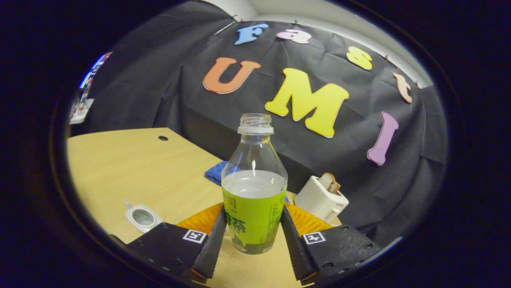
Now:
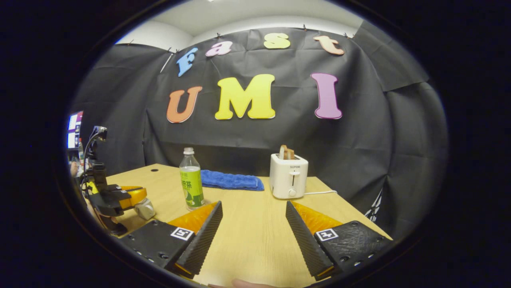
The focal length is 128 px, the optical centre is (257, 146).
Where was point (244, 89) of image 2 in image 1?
[313, 91]
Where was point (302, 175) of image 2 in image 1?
[338, 212]
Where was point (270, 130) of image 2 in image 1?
[321, 149]
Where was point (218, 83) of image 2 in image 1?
[284, 70]
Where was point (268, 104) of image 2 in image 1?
[332, 122]
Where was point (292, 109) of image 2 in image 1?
[351, 138]
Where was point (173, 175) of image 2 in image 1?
[184, 153]
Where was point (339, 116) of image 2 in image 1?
[382, 163]
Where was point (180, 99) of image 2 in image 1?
[228, 68]
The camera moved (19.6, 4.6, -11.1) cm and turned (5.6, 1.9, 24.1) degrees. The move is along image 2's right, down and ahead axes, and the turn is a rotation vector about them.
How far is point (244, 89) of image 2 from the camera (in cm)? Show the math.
In image 1: (313, 91)
Lens distortion: too large to triangulate
Estimated depth: about 69.4 cm
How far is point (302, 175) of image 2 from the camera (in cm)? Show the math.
In image 1: (338, 212)
Lens distortion: too large to triangulate
Estimated depth: about 42.5 cm
